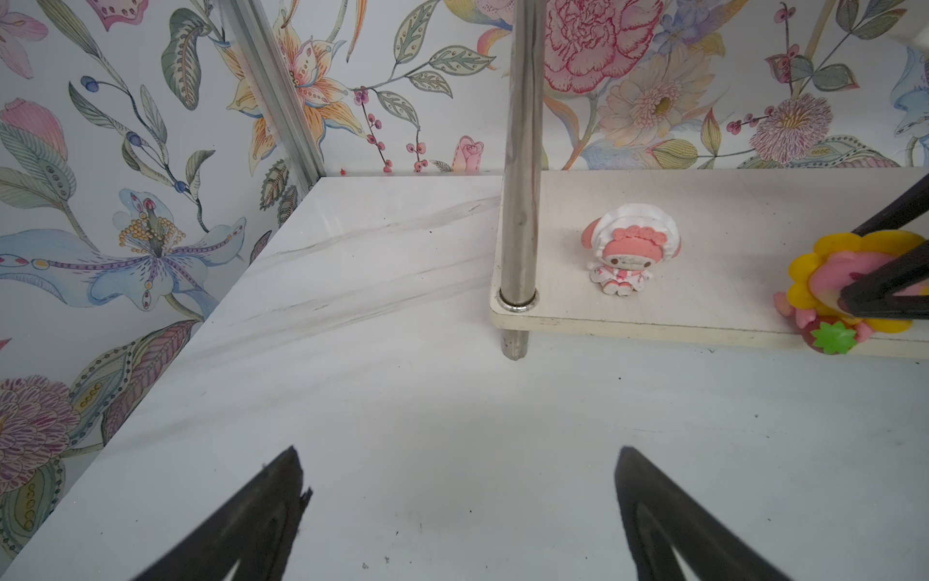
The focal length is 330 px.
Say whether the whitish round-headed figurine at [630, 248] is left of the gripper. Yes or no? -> No.
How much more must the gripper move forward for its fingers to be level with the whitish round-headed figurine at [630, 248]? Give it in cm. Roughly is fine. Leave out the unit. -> 13
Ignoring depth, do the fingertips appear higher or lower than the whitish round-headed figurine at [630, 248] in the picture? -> Lower.
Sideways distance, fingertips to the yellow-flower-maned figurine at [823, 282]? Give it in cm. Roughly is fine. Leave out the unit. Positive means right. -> 20
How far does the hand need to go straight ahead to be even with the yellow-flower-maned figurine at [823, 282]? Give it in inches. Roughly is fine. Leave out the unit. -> 4
